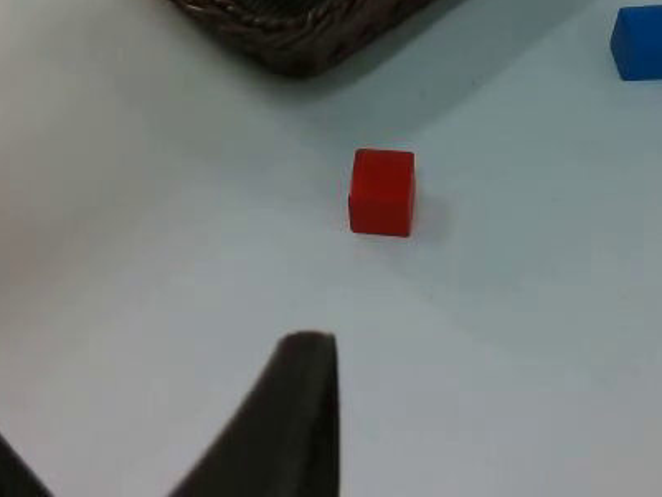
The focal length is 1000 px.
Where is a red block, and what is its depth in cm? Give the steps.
Location: (380, 190)
Edge pixels: (382, 149), (382, 235)
Size in the image = 235 - 149 = 86 px
Physical size: about 4.1 cm
Depth = focal length * physical size / size in the image = 1000 * 4.1 / 86 = 47.7 cm
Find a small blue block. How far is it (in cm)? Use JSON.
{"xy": [647, 43], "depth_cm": 52.8}
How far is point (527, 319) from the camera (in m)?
0.449
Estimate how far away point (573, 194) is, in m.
0.496
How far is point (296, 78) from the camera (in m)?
0.546
